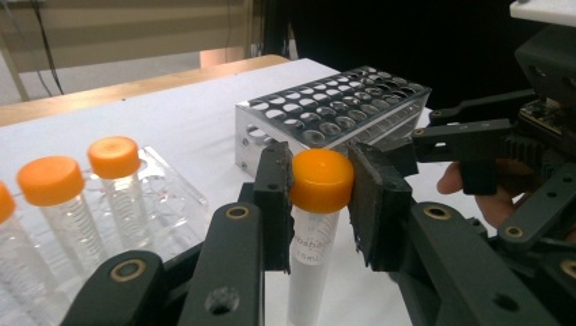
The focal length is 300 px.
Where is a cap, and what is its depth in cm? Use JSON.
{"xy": [113, 152], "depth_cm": 13.3}
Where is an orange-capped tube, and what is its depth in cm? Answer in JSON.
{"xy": [322, 171], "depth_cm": 8.3}
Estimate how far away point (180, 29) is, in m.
1.535
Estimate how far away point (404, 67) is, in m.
1.128
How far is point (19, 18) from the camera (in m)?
1.125
